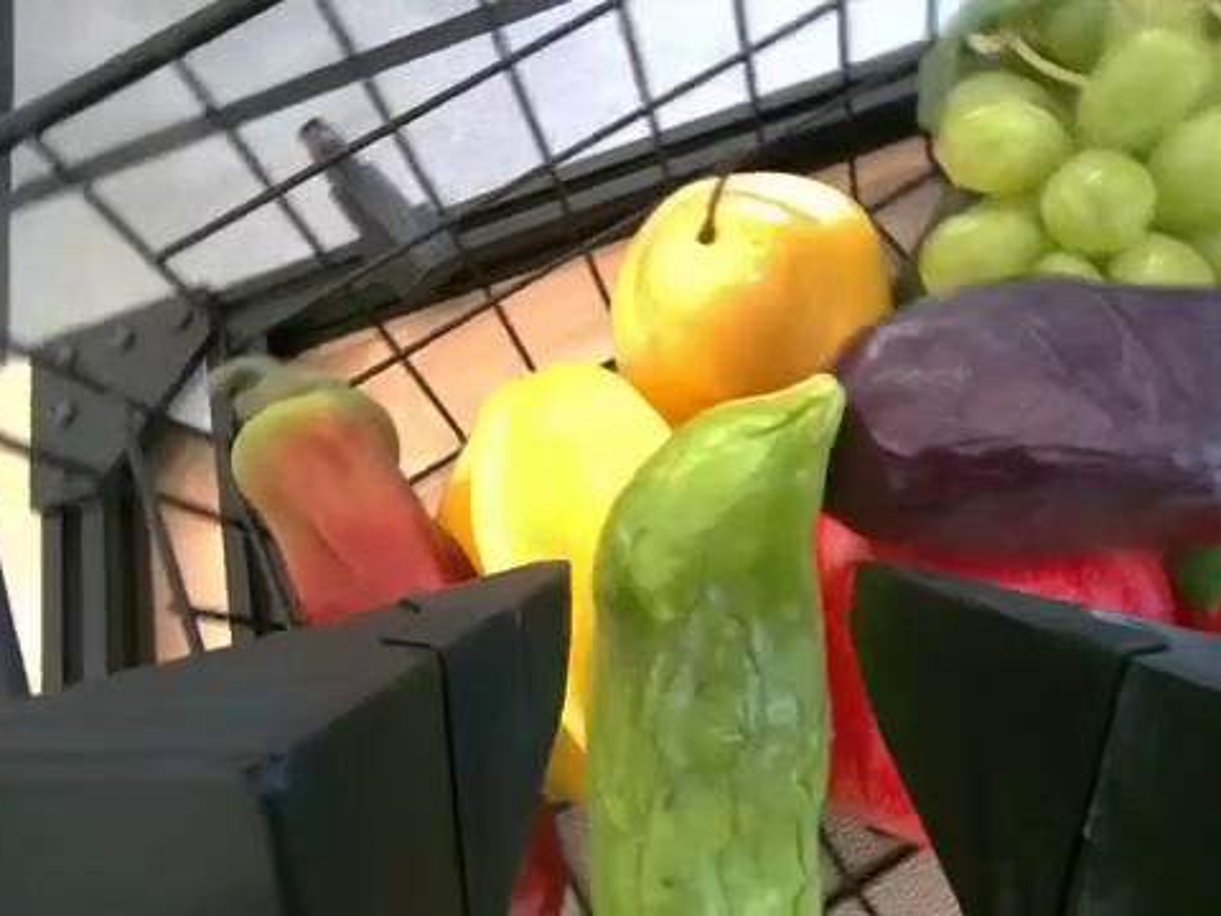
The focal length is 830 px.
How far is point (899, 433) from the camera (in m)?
0.115
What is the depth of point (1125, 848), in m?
0.063
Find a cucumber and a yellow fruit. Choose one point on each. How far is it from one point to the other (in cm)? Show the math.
Cucumber: at (710, 708), depth ≈ 10.9 cm
Yellow fruit: at (738, 306), depth ≈ 16.5 cm
Difference across the image ≈ 6.5 cm
Depth difference = 16.5 - 10.9 = 5.6 cm
Straight-line distance = √(difference across the image² + depth difference²) = √(6.5² + 5.6²) = 8.6 cm
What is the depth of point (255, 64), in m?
1.639
